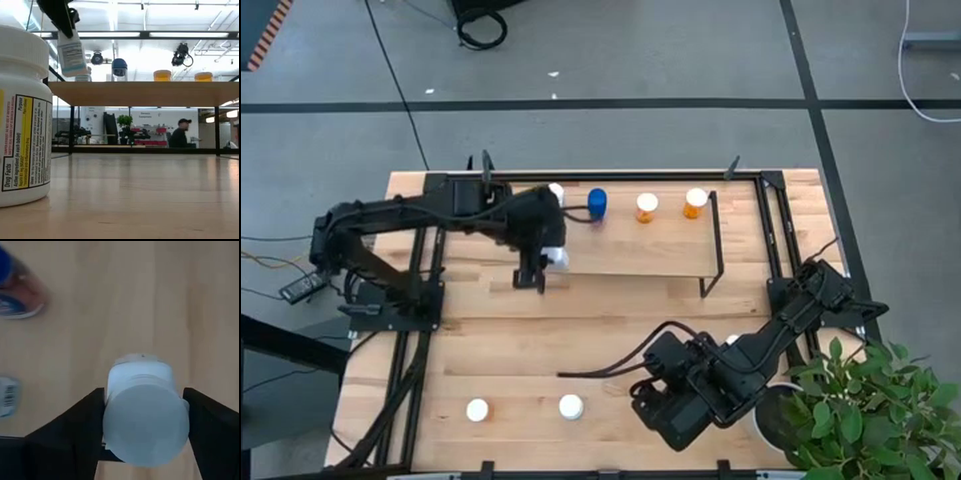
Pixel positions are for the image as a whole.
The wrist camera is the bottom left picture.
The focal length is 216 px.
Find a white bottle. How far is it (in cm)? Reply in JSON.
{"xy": [145, 417], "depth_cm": 8.9}
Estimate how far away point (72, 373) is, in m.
0.202
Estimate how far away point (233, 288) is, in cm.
33.8
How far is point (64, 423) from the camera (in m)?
0.069
